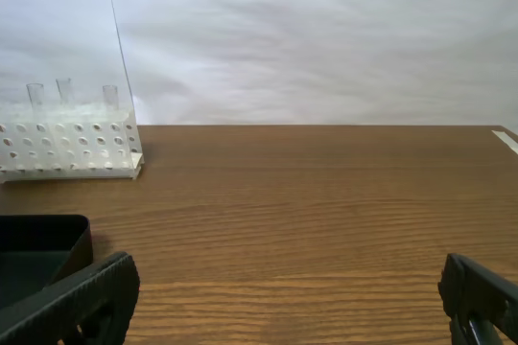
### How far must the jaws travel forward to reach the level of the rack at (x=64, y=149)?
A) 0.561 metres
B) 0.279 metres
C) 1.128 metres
B

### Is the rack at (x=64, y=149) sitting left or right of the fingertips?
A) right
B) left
B

